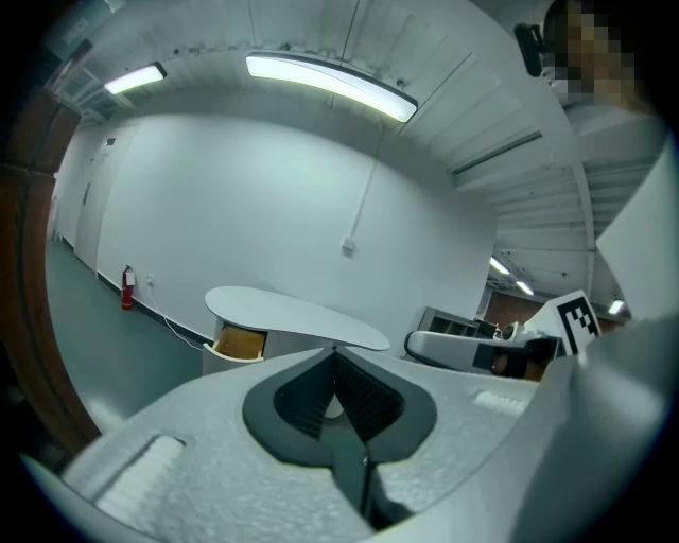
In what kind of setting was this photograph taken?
An indoor room

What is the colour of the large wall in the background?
White

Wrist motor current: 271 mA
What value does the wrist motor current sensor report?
The wrist motor current sensor reports 271 mA.

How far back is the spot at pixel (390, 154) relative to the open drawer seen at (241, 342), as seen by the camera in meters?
The gap is 0.56 meters.

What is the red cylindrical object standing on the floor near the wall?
It is a fire extinguisher.

